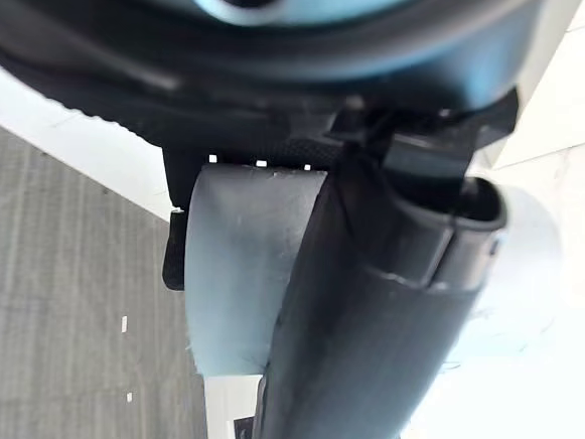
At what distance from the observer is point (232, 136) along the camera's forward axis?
0.081m

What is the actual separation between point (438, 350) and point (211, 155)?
3.60 inches

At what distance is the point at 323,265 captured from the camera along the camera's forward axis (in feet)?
0.210

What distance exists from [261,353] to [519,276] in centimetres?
8.5

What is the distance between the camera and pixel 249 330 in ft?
0.305

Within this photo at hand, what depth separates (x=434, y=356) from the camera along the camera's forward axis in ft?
0.208

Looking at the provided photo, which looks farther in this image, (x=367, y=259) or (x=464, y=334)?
(x=464, y=334)

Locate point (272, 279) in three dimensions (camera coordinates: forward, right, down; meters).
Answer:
(0.091, -0.006, 0.018)

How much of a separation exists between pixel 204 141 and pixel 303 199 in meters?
0.034

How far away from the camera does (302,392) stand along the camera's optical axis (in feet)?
0.229

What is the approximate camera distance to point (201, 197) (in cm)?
9.9

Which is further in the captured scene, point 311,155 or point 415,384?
point 311,155

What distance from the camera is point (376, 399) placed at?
6.6 centimetres

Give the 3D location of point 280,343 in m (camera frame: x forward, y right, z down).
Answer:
(0.077, -0.003, 0.032)

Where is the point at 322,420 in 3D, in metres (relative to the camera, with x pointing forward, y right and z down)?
(0.069, 0.007, 0.047)

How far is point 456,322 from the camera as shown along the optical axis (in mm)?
62

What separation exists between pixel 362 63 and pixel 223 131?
0.126 feet

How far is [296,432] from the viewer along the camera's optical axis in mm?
72

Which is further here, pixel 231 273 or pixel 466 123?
pixel 231 273

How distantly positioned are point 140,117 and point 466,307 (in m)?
0.078
